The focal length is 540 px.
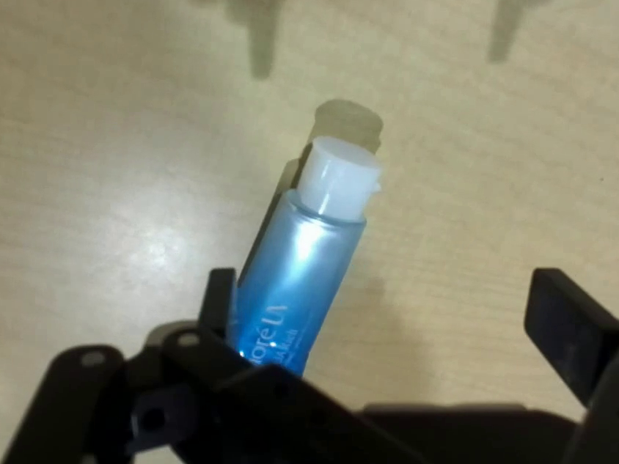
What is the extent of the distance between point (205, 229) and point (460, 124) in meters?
0.126

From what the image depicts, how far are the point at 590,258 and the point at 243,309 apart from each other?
0.600 feet

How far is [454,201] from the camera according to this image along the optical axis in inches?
10.35

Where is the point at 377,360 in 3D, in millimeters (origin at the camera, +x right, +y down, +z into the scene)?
(38, 72, 302)

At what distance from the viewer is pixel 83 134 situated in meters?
0.222

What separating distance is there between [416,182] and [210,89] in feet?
0.341

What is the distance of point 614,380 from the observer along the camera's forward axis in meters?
0.098

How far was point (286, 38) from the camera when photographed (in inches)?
8.57

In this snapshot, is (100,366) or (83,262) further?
(83,262)

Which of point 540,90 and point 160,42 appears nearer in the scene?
point 160,42

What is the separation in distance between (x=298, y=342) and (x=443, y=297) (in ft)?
0.271

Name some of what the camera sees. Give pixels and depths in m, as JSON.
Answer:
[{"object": "squeeze bottle", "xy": [307, 264], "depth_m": 0.237}]

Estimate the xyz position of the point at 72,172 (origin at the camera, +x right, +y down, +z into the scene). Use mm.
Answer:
(-103, -26, 228)

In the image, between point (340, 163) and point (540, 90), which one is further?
point (540, 90)

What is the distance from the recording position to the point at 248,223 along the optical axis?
0.252 m

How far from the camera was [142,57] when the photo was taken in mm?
212

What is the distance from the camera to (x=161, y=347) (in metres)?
0.112

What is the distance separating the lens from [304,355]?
0.891ft
